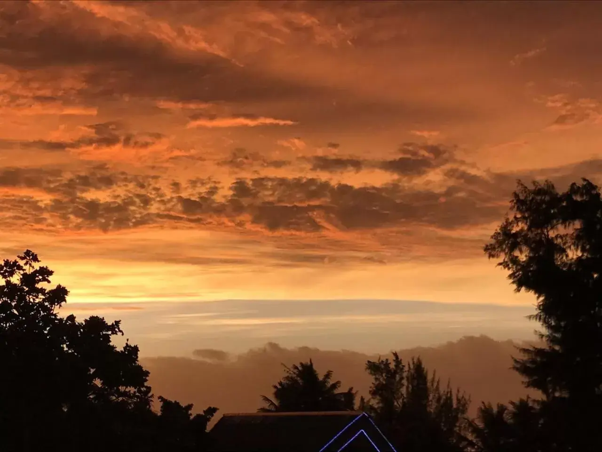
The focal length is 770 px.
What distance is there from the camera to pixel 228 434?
45.5 metres

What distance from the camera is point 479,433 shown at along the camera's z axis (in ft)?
158

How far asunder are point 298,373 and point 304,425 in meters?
23.9

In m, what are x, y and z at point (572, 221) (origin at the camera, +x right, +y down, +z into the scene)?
(14.03, -0.26, 39.62)

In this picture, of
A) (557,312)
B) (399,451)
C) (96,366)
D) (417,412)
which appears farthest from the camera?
(417,412)

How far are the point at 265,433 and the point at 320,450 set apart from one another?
411 cm

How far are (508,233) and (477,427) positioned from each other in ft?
47.5

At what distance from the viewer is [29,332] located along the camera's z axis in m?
30.3

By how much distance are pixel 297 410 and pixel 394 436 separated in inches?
573

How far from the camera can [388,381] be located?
69438 mm

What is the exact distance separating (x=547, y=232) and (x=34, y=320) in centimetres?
2568

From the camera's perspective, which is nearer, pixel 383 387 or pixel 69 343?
pixel 69 343

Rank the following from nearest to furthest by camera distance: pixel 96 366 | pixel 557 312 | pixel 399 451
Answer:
pixel 96 366
pixel 557 312
pixel 399 451

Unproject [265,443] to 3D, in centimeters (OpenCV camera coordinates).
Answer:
(-204, 1235, 4356)

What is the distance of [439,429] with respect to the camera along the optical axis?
173 ft

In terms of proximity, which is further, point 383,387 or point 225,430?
point 383,387

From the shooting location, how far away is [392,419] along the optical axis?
2539 inches

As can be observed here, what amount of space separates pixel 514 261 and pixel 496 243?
1.36m

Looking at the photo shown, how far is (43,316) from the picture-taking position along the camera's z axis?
102 ft

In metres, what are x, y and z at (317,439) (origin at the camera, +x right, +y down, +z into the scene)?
(0.92, 11.73, 42.19)

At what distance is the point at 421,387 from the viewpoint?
70375 mm

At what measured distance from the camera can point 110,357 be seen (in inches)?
1221

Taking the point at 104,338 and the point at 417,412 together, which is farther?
the point at 417,412
